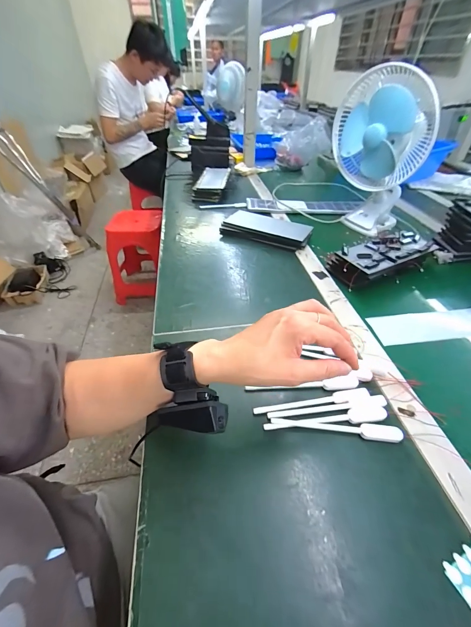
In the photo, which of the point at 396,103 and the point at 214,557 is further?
the point at 396,103

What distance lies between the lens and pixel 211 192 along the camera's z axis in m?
0.812

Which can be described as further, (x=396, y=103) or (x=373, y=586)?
(x=396, y=103)

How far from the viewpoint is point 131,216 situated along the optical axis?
1.461 metres

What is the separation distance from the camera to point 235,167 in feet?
3.326

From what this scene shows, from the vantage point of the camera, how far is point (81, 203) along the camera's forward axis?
84.71 inches

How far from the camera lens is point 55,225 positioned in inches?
73.19

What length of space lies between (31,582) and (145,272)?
1.674m

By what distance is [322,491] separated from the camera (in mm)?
277

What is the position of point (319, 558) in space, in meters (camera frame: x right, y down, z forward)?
(0.072, 0.212, 0.241)

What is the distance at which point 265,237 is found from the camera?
0.640 meters

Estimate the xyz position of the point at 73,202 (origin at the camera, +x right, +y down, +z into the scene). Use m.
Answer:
(-1.150, -0.789, 1.981)

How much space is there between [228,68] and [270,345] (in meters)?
1.704

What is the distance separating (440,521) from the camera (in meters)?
0.259

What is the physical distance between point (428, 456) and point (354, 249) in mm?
358

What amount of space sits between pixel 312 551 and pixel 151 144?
2.019 metres

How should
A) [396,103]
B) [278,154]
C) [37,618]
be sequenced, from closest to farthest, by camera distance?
[37,618] → [396,103] → [278,154]

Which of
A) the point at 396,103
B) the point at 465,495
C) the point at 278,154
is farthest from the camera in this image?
the point at 278,154

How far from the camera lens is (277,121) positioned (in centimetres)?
176.2

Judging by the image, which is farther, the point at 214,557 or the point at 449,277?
the point at 449,277

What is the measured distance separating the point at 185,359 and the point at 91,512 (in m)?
0.302

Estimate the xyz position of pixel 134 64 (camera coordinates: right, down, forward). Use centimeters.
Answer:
(-51.4, -126.9, 142.3)

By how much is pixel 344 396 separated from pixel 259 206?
60.6 centimetres
